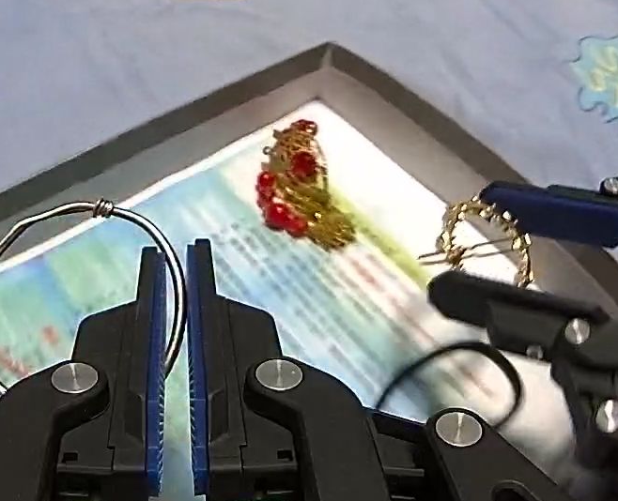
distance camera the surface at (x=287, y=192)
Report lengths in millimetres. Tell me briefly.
Looking through the camera, the surface at (x=287, y=192) is about 242 millimetres away.

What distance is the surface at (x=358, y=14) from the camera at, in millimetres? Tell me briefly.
The surface at (x=358, y=14) lies at roughly 342 millimetres from the camera.

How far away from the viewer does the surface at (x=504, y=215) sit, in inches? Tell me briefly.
The camera is separated from the surface at (x=504, y=215) by 7.8 inches.

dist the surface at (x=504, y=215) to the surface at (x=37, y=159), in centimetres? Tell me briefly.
Going straight from the surface at (x=504, y=215) to the surface at (x=37, y=159) covers 19.3 centimetres.

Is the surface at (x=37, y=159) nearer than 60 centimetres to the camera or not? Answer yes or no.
Yes.

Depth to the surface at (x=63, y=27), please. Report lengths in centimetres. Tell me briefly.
The surface at (x=63, y=27) lies at roughly 28.5 centimetres from the camera.

